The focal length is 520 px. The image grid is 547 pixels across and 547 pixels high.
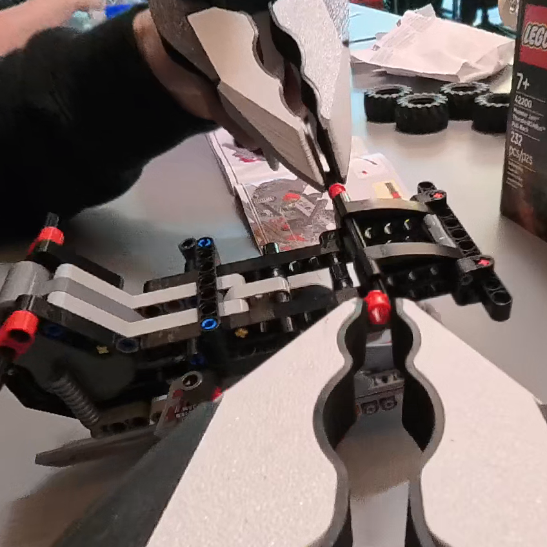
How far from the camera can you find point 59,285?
195 mm

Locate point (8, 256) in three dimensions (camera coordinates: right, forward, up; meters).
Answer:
(-0.189, 0.443, 0.005)

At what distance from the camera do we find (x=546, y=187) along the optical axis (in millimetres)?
315

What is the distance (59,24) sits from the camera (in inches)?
45.12

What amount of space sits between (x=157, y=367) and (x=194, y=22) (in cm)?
15.9

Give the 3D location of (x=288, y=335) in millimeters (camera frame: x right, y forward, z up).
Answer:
(7, 194, -25)

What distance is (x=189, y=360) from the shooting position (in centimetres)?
18.9

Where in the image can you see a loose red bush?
(376, 308)

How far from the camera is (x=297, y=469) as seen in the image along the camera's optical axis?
0.256 ft

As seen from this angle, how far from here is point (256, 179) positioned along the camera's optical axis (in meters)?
0.475

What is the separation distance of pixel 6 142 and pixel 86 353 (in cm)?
26.3

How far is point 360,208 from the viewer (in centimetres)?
20.1

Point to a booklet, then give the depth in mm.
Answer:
(281, 193), 426 mm

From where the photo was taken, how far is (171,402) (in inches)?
7.50
